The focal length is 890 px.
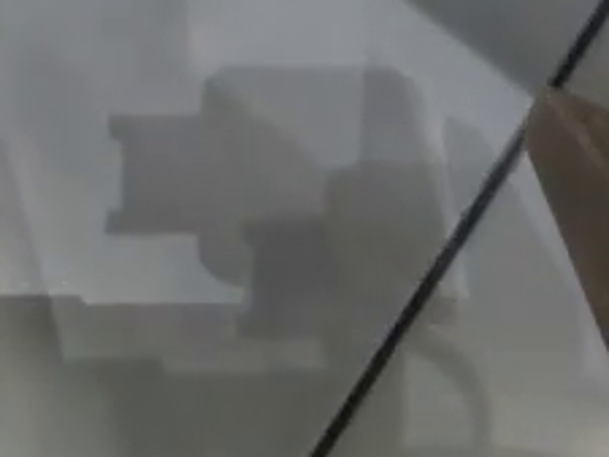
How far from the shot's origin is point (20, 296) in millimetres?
177

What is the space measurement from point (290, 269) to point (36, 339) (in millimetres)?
57

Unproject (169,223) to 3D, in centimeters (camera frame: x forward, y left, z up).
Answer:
(19.1, 2.9, 0.1)

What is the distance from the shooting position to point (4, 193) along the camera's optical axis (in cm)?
18.0

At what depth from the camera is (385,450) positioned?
0.649ft

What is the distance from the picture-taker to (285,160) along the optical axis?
20.3 cm

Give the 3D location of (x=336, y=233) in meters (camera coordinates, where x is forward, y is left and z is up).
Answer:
(0.204, -0.007, -0.001)

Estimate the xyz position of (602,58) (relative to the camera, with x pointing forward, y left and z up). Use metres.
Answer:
(0.237, -0.073, 0.044)

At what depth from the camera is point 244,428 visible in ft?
0.619

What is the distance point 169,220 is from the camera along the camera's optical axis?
0.626ft

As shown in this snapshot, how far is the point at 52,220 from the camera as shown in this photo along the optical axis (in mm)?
182

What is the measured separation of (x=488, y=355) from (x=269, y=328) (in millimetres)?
50

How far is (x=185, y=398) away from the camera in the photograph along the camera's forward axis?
18.5 cm

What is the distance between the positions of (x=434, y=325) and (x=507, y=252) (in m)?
0.026

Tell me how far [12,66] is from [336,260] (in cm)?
8.4

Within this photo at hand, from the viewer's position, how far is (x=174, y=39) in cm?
19.9

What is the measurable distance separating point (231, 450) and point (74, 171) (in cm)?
6.6

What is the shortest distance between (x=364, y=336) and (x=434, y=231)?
0.030 metres
